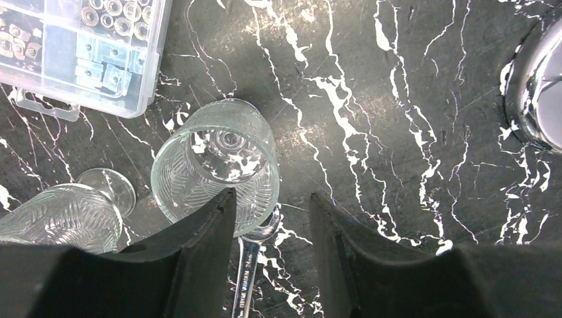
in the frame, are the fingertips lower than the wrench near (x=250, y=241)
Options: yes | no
no
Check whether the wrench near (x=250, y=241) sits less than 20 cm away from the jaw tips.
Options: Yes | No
Yes
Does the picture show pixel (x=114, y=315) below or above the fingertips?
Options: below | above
below
